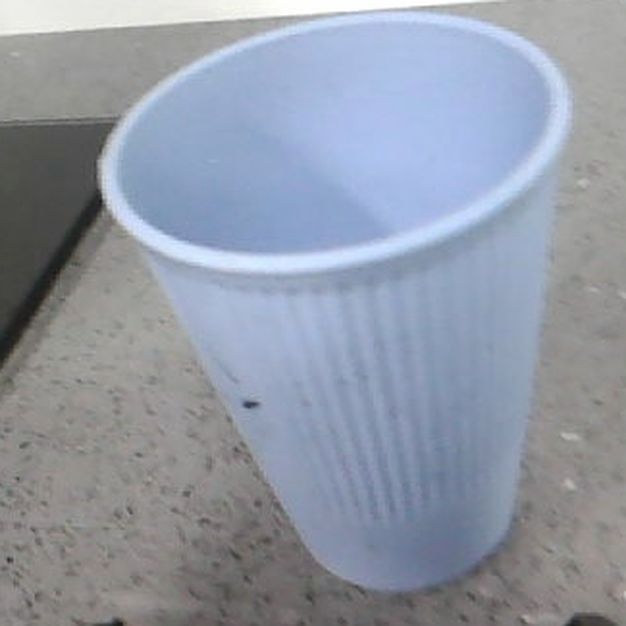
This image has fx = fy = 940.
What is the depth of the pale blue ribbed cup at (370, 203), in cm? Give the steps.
True size ≈ 10.3 cm
Opposite edges: (272, 34), (519, 458)
Size in pixels = √((519 − 272)² + (458 − 34)²) = 491 px
Depth = focal length × true size / size in pixels = 940 × 10.3 / 491 = 19.7 cm
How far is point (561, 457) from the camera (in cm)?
24.7
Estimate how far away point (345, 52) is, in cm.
19.6
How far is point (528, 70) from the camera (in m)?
0.172
